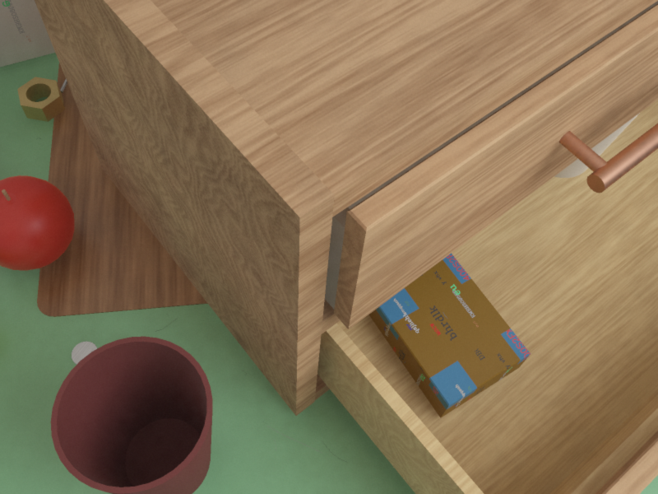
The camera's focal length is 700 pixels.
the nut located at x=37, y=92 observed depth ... 23.7 inches
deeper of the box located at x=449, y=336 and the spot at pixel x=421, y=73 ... The box located at x=449, y=336
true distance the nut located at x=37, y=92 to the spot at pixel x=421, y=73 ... 16.9 inches
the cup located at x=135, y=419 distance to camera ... 18.0 inches
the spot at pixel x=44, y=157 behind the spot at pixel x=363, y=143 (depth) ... 12.0 inches
